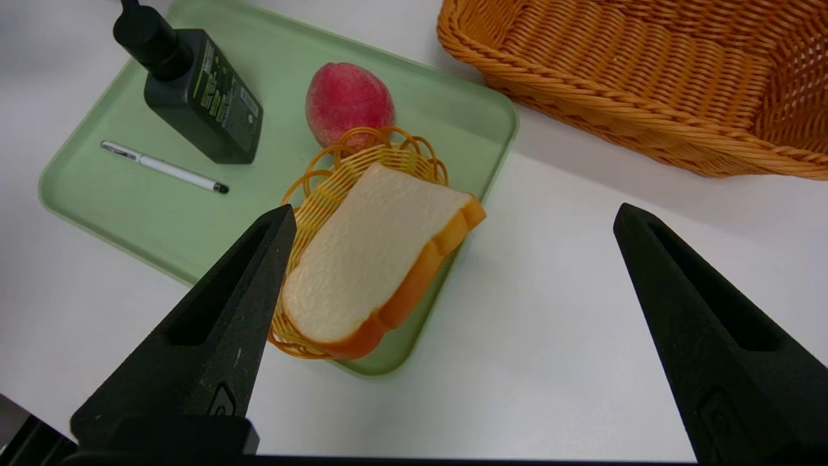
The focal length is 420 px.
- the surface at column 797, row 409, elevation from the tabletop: 0.26m
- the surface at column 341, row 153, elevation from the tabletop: 0.04m
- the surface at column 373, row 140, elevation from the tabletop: 0.05m
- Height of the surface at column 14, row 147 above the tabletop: 0.00m
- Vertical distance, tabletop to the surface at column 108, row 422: 0.27m
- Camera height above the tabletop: 0.33m
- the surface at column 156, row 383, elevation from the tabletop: 0.27m
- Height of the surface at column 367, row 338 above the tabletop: 0.08m
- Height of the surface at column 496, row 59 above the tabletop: 0.08m
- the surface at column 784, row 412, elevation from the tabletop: 0.26m
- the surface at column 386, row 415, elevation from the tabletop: 0.00m
